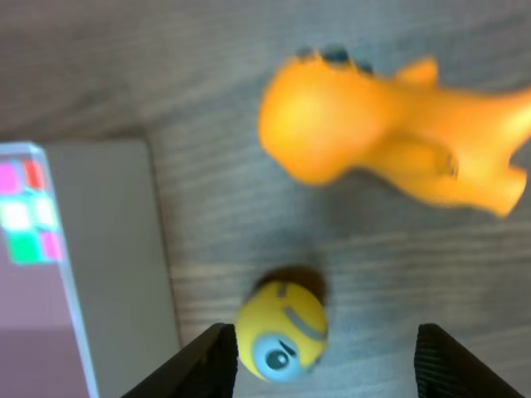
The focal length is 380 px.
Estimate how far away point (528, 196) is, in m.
0.237
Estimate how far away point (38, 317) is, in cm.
27.0
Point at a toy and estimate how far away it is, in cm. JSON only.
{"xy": [431, 135], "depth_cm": 16.7}
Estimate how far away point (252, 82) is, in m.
0.233
